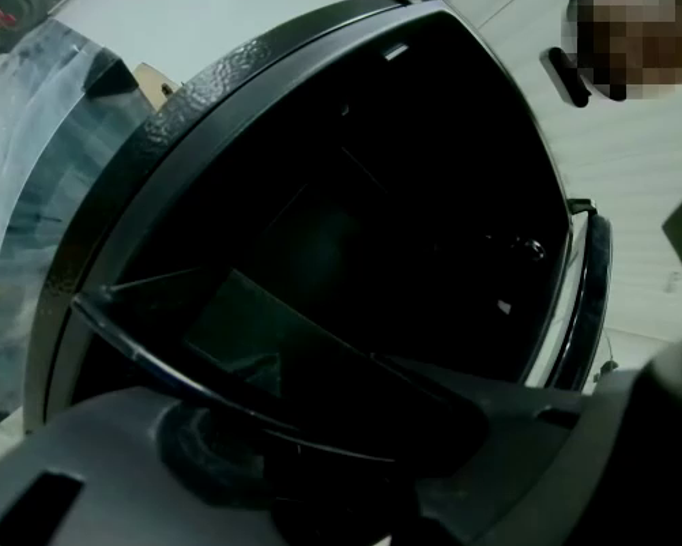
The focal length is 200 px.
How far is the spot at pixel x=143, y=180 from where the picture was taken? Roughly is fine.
2 inches
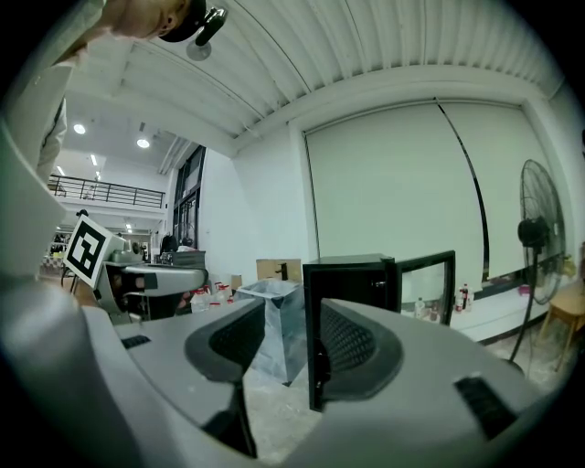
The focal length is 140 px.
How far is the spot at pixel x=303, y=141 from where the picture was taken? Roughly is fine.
60 inches
